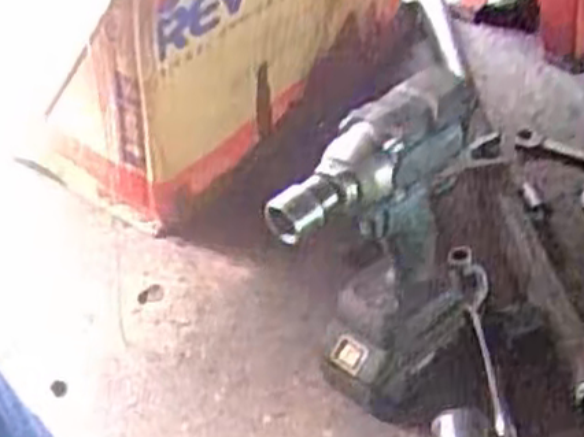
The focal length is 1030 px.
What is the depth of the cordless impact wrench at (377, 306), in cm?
81.2
